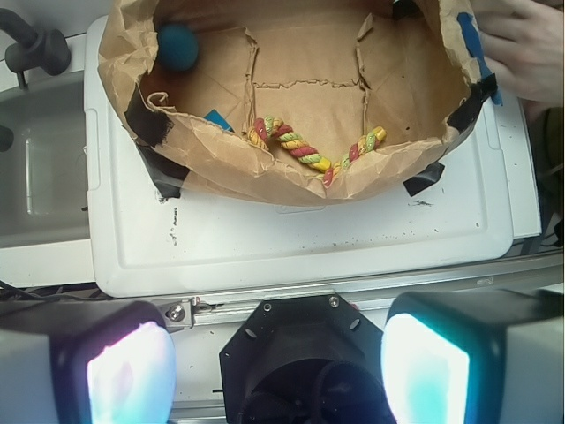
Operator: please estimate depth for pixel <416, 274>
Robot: Approx. 263mm.
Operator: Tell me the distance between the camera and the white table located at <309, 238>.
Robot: Approx. 267mm.
